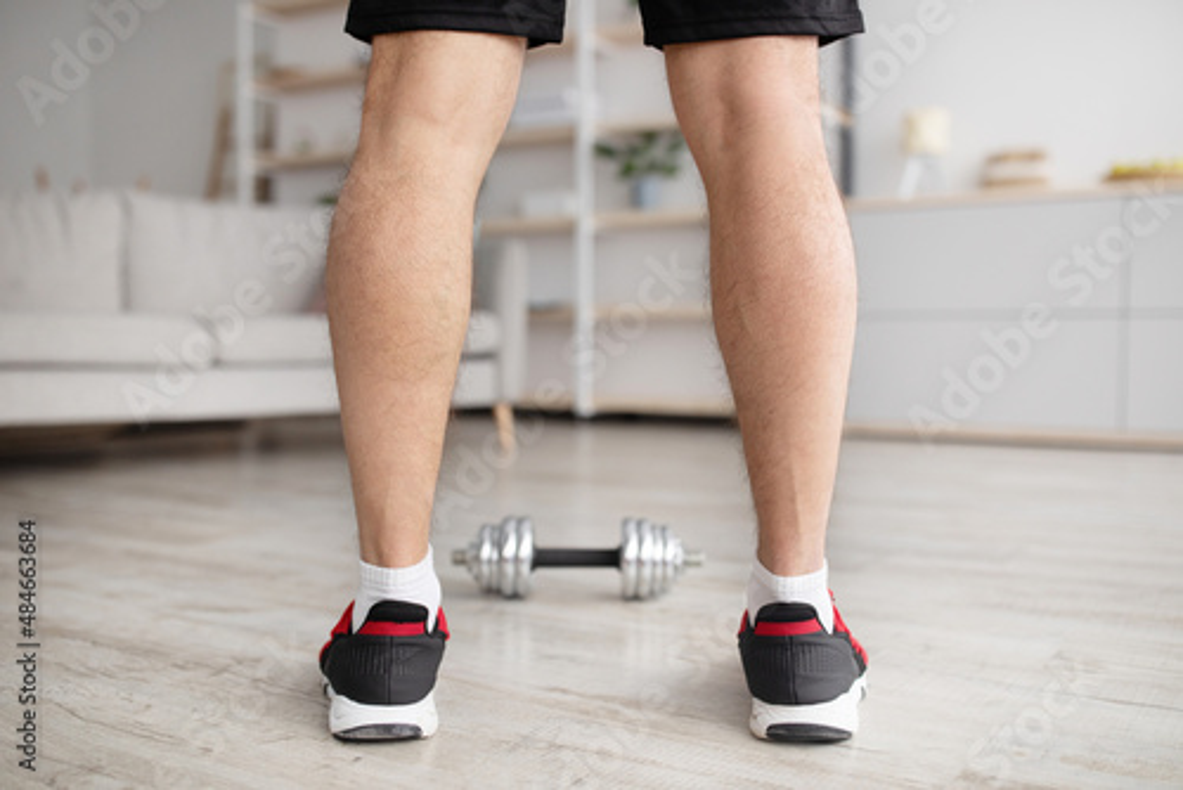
Less than 60 cm from the camera: is that where the red and black sneaker seen at [800, 675] is? (Y/N) N.
dist the white ankle sock seen at [791, 592] to the chrome dumbbell seen at [521, 557]? Give it in centimeters. 44 cm.
Camera-to-white ankle sock seen at [791, 592] range? Give it in centimeters. 131 cm.
The point at [819, 642] is how far from the red and black sneaker seen at [800, 675]? Give it in centimeters. 3 cm.
the depth at the chrome dumbbell? Give it in centimeters. 169 cm.
What's the camera's distance to the point at [363, 651]? Give it in centimeters. 129 cm.
